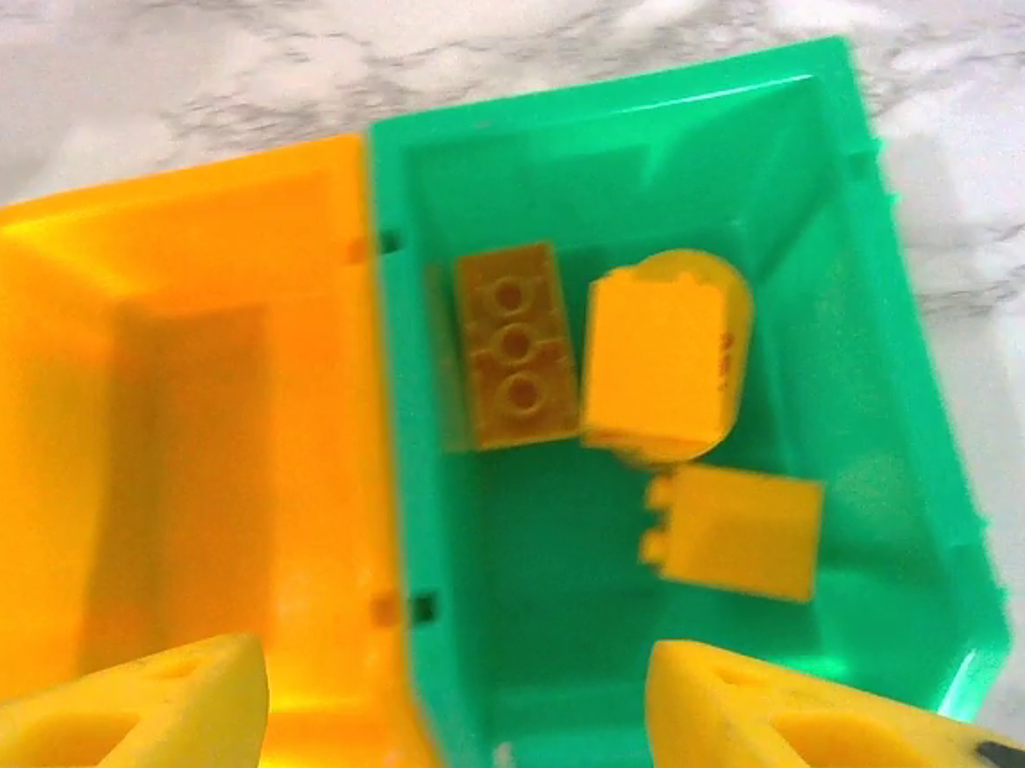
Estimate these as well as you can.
Operator: Tell me if the yellow-orange lego located at (x=736, y=531) would slide into a 9 cm opening without touching the sides. Answer yes or no.
Robot: yes
Operator: Along the viewing direction, how far away is the yellow-orange bin? Answer in a sentence.
Robot: The yellow-orange bin lies at roughly 25.8 cm from the camera.
Operator: Checking: how far is the yellow-orange bin located at (x=174, y=474) from the yellow-orange lego located at (x=736, y=531)? Answer in a sentence.
Robot: The direct distance between the yellow-orange bin located at (x=174, y=474) and the yellow-orange lego located at (x=736, y=531) works out to 19.2 cm.
